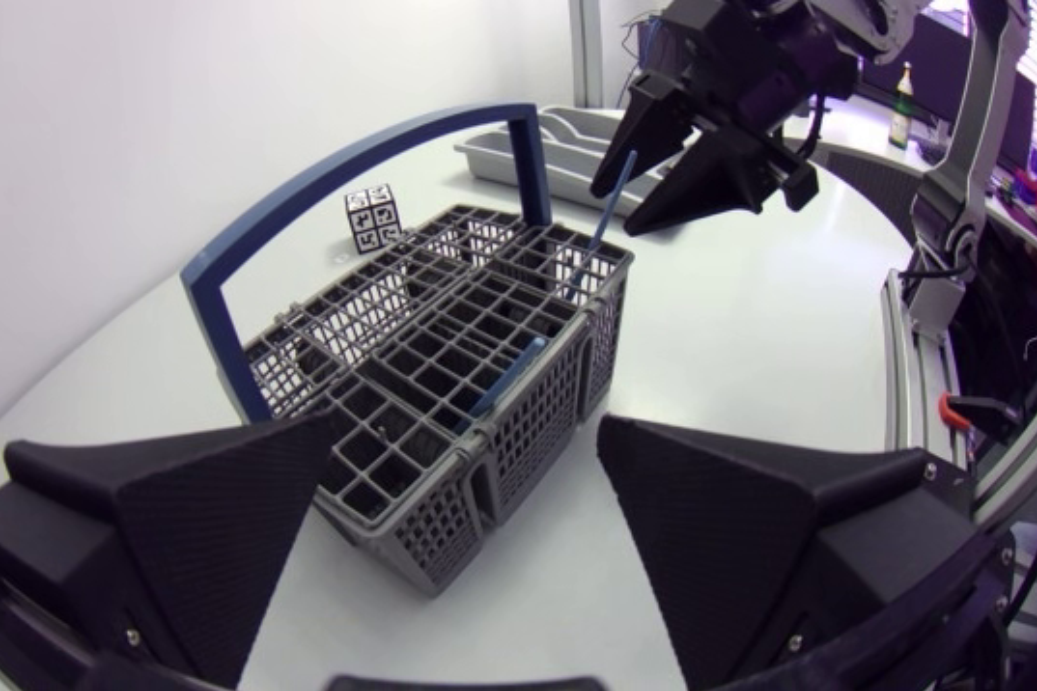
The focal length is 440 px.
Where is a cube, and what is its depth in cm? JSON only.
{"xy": [369, 203], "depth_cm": 50.7}
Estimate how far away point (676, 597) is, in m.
0.064
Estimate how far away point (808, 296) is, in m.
0.365
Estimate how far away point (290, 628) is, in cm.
20.7
